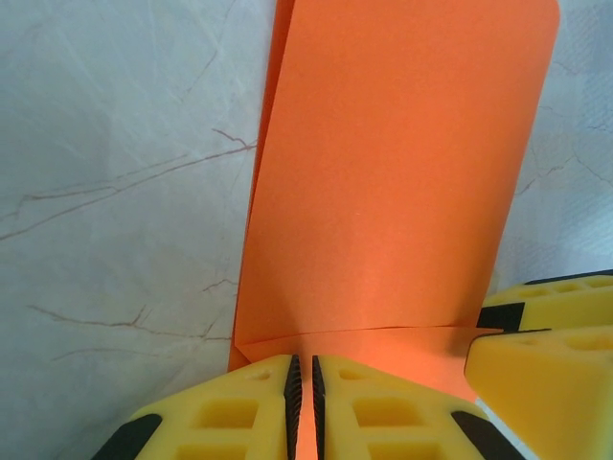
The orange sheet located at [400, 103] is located 2.9 in from the end effector's fingertips.
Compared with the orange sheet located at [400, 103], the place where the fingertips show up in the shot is lower.
